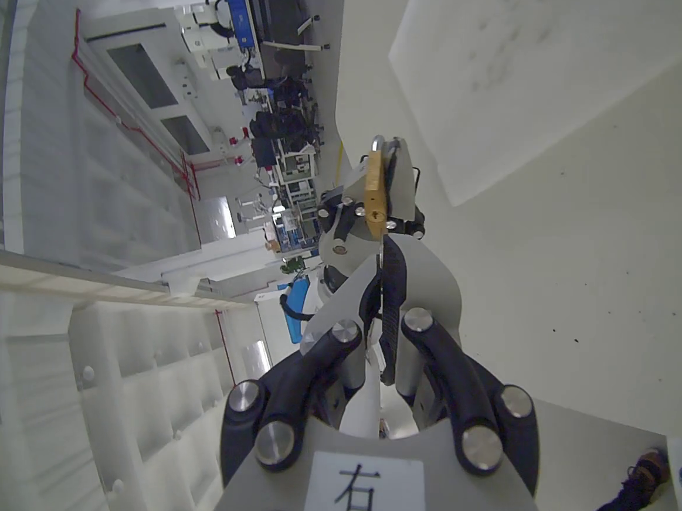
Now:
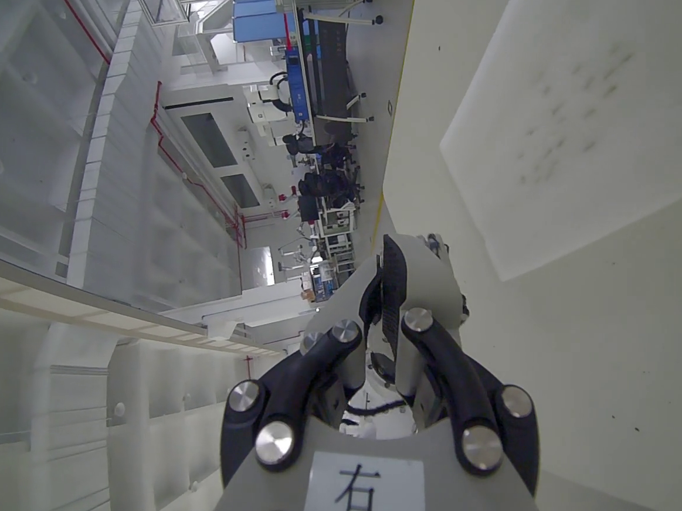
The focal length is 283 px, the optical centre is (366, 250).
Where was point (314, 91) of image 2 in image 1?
[259, 13]
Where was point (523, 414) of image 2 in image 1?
on the gripper
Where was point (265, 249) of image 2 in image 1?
[222, 199]
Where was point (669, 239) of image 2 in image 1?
[620, 135]
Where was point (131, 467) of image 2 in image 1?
[111, 426]
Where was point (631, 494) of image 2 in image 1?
[570, 398]
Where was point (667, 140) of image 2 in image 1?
[624, 18]
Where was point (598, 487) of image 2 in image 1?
[539, 393]
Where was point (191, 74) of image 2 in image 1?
out of view
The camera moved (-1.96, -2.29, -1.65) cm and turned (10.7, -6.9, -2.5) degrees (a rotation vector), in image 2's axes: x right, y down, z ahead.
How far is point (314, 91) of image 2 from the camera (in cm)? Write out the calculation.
Same point in image 1: (259, 13)
Lens distortion: too large to triangulate
Estimated depth ≈ 301.8 cm
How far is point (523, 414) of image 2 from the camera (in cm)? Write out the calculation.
Same point in image 1: it moves with the camera, so can't triangulate
Estimated depth ≈ 6.4 cm
